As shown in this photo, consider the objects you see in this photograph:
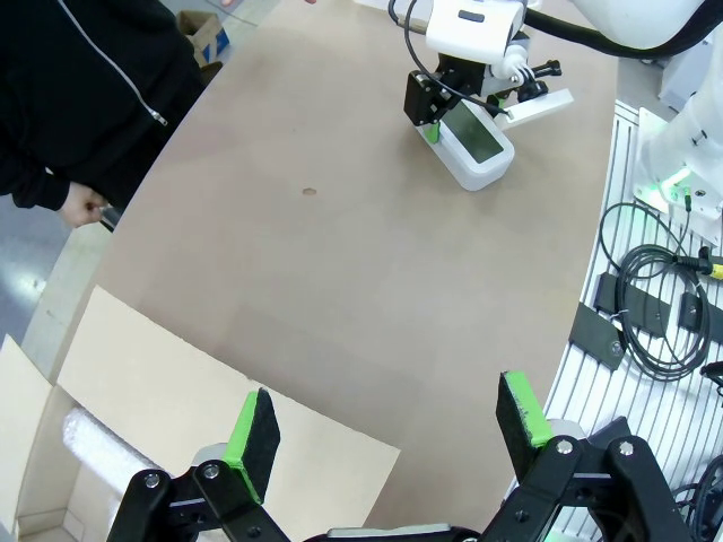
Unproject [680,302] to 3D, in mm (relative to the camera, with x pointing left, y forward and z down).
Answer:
(-570, 568, 47)

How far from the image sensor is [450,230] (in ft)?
1.559

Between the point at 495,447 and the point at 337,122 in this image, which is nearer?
the point at 495,447

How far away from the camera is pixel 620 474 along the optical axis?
77 mm

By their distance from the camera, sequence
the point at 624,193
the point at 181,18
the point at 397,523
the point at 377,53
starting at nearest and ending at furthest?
the point at 397,523 → the point at 377,53 → the point at 624,193 → the point at 181,18

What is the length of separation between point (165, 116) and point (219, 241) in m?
0.296

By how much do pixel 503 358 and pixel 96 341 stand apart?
435 millimetres

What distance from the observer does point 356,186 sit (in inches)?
19.56

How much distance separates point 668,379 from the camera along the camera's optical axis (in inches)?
20.31

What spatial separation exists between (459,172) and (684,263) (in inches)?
18.93

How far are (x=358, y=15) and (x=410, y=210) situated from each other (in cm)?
37.8

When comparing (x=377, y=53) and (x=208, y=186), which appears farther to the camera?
(x=377, y=53)

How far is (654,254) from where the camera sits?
58.9cm

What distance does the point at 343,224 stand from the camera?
48.4 cm

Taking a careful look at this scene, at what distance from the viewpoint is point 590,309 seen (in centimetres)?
56.9

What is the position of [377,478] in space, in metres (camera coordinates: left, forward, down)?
(-0.014, 0.307, 0.166)

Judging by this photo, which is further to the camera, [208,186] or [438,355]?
[208,186]

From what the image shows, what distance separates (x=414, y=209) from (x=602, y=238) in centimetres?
36.9

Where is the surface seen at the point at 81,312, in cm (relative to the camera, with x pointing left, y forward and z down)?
(38.5, 47.2, 5.0)

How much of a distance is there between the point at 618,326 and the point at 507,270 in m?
0.275

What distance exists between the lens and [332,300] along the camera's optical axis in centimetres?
46.0

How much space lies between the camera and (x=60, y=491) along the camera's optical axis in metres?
0.379

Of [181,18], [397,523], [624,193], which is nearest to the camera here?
[397,523]
